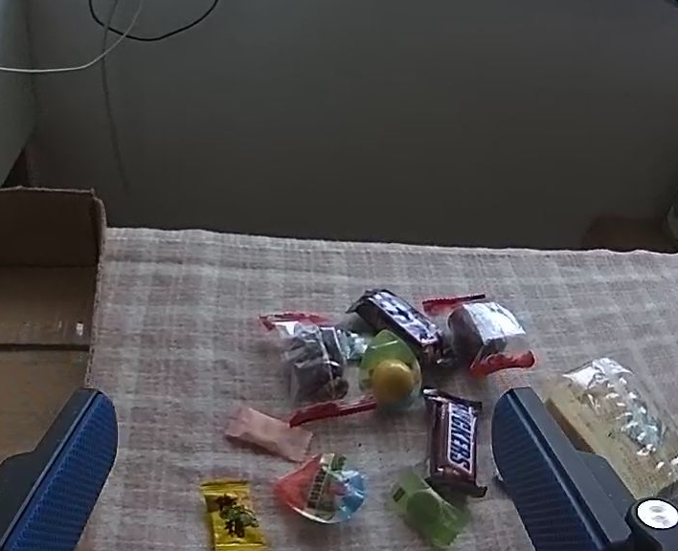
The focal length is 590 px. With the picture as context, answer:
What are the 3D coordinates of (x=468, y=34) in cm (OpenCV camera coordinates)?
(18.2, -32.8, 75.0)

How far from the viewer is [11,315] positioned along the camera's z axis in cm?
35.7

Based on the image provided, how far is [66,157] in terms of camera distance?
0.793 metres

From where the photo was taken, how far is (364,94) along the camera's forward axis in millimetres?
789

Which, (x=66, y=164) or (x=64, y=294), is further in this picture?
(x=66, y=164)

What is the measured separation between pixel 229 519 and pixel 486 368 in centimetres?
18.9

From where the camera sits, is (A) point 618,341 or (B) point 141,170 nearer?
(A) point 618,341

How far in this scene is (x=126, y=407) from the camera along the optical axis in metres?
0.334

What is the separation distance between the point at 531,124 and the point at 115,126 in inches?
24.55

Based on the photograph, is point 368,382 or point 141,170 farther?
point 141,170

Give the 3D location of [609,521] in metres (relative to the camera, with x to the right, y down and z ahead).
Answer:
(0.042, 0.039, 0.079)

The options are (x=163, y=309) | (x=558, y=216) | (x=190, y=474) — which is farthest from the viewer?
(x=558, y=216)

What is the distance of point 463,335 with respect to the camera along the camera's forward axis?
400 mm

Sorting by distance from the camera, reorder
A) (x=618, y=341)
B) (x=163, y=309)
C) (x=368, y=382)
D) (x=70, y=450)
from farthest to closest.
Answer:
(x=618, y=341)
(x=163, y=309)
(x=368, y=382)
(x=70, y=450)

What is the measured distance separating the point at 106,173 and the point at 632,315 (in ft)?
2.348

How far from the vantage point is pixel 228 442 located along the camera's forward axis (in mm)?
330

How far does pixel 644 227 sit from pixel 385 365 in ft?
2.908

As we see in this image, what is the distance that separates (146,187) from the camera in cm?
83.5

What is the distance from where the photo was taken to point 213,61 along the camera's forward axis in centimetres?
72.9

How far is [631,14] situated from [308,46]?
0.495 m

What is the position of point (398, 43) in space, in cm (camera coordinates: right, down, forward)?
(8.3, -31.1, 74.7)

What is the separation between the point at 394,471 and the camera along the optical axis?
13.20 inches

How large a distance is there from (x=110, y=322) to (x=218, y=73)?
1.546ft
